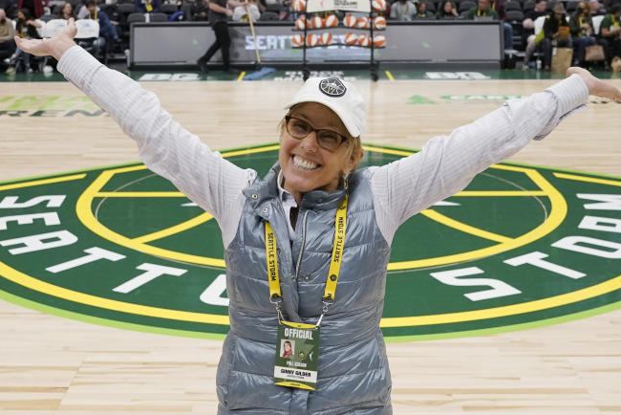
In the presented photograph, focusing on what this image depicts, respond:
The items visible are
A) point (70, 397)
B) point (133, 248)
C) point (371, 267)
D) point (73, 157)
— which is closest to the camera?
point (371, 267)

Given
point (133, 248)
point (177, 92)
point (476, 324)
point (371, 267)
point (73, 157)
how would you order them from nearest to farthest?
point (371, 267) → point (476, 324) → point (133, 248) → point (73, 157) → point (177, 92)

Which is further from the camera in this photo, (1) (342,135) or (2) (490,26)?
(2) (490,26)

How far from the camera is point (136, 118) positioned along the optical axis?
2.16 m

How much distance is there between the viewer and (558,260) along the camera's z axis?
6.27m

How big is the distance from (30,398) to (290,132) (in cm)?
271

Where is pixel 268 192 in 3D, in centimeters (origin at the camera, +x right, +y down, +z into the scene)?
(-9, -3, 210)

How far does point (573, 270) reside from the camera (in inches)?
240

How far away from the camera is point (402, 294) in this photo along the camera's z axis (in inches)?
224

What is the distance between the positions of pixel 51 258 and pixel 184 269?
0.91m

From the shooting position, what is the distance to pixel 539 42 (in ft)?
55.9

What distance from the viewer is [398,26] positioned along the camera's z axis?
16625mm

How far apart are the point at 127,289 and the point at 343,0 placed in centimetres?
1002

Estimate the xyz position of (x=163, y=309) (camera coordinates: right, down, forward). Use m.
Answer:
(-0.82, 0.57, 5.46)

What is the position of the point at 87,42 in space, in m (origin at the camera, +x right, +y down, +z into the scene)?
(-3.94, -2.91, 17.29)

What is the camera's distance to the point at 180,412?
4.16 meters

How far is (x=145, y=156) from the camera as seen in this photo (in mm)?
2200

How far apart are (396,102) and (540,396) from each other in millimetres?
8777

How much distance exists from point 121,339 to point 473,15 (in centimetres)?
1331

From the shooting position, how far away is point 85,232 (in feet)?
22.7

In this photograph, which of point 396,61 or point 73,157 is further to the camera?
point 396,61

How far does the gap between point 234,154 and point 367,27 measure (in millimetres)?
6693

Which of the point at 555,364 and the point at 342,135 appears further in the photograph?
the point at 555,364
